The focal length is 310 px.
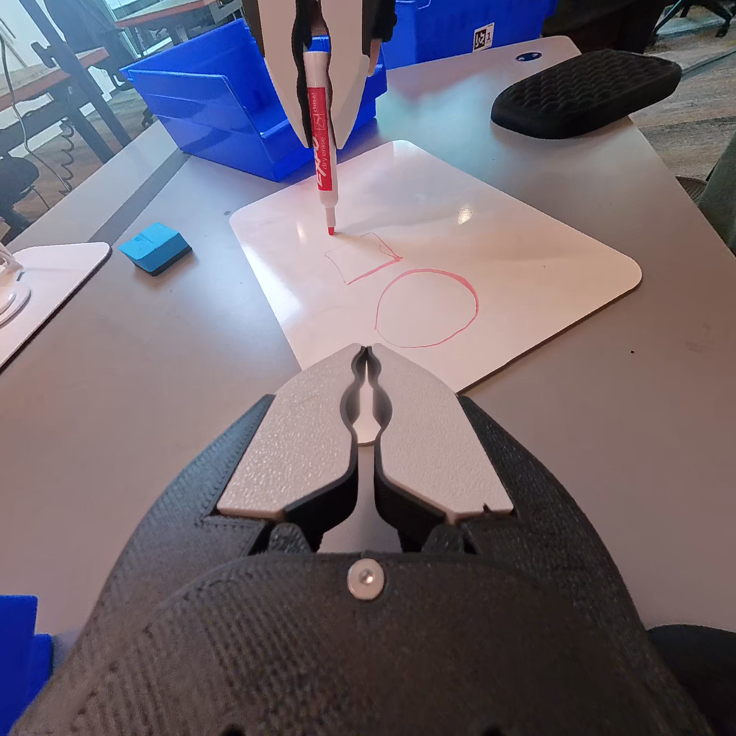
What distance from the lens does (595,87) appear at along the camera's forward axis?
0.321 meters

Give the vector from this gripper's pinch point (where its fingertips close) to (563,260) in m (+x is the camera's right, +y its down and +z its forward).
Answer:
(0.141, -0.069, 0.078)

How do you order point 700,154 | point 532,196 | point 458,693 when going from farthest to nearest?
point 700,154, point 532,196, point 458,693

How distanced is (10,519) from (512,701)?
284 millimetres

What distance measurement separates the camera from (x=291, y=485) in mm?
69

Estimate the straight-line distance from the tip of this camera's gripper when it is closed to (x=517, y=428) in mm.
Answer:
92

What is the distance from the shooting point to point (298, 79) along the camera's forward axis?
0.216 metres

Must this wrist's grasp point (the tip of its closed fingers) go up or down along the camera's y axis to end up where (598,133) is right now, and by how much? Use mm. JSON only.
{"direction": "up", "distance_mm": 225}

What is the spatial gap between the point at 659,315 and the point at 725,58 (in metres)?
3.157

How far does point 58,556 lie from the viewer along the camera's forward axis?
0.559 ft

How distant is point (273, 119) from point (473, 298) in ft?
1.685

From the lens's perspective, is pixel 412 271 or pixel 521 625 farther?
pixel 412 271

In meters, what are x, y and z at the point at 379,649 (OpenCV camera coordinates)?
(0.002, 0.039, 0.043)

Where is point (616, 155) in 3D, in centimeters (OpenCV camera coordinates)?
(22.7, -19.3, 28.1)

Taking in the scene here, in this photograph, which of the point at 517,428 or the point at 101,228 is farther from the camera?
the point at 101,228

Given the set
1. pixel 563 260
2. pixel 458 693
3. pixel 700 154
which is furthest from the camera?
pixel 700 154

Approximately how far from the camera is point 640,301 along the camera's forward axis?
0.193 metres

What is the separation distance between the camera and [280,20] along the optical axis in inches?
7.86

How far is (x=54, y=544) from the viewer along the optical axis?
17.4cm

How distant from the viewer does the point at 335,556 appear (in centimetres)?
5.3

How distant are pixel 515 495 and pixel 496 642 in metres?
0.030

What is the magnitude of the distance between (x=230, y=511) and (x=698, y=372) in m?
0.227

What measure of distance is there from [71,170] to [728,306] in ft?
14.157

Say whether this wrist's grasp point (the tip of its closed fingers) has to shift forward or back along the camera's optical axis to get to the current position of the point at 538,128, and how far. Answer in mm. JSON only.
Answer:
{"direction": "forward", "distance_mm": 174}

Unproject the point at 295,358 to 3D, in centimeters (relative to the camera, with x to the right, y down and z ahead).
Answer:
(-5.1, -0.7, 21.8)

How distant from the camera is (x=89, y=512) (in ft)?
0.596

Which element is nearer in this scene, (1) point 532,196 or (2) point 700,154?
(1) point 532,196
